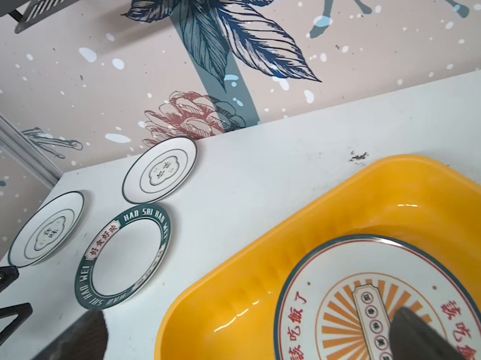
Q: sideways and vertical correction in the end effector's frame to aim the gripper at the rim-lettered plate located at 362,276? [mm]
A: Move 119 millimetres to the right and 151 millimetres down.
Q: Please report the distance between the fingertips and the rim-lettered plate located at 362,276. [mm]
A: It's 249 millimetres.
